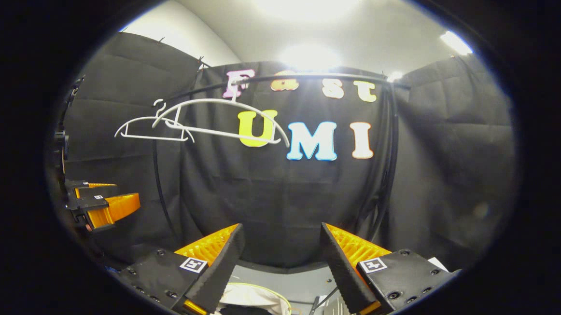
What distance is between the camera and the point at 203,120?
1.116m

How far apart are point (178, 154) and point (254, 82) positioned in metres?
1.037

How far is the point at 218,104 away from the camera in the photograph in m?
1.144

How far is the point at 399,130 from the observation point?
773 mm

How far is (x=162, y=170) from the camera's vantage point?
87.3cm

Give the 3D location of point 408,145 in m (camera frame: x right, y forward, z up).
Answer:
(0.763, 0.690, 0.089)

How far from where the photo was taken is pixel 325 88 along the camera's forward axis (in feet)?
3.407

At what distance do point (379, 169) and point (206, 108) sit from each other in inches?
56.07

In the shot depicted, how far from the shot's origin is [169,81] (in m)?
0.905

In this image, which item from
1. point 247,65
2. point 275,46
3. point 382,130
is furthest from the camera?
point 275,46

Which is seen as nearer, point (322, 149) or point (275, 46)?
point (322, 149)

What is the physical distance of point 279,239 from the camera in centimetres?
95.6

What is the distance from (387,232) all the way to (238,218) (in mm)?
1016

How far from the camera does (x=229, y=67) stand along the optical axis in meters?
1.187

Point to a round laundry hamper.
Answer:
(283, 306)

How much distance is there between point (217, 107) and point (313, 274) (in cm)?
166.9

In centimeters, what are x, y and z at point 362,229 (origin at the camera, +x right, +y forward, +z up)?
(59.4, 89.6, -59.6)

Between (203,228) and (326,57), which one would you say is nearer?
(203,228)
